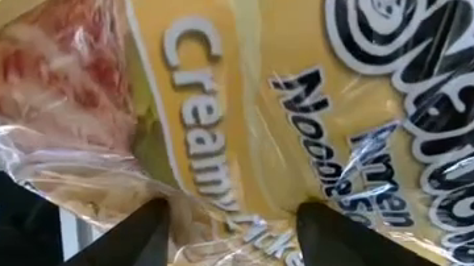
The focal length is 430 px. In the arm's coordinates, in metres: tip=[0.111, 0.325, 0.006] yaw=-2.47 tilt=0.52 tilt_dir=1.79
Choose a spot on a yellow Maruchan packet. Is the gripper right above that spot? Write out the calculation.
Yellow Maruchan packet: pixel (299, 117)
Where the gripper would land: (240, 217)
Error right in the image ≈ 0.008 m
Error up in the image ≈ 0.034 m
Image right, in the arm's axes = (cos(yaw), sin(yaw)) = (cos(-2.47), sin(-2.47)) = (-0.783, -0.622)
Image up, in the arm's axes = (-sin(yaw), cos(yaw)) = (0.622, -0.783)
Move = error right × image right + error up × image up = 0.008 × (-0.783, -0.622) + 0.034 × (0.622, -0.783) = (0.015, -0.032) m
New position = tip + move = (0.111, 0.325) + (0.015, -0.032) = (0.126, 0.293) m
Length of the move = √(0.015² + (-0.032)²) = 0.035 m
Lined up (within 0.02 m)? 0.035 ≥ 0.02, so no
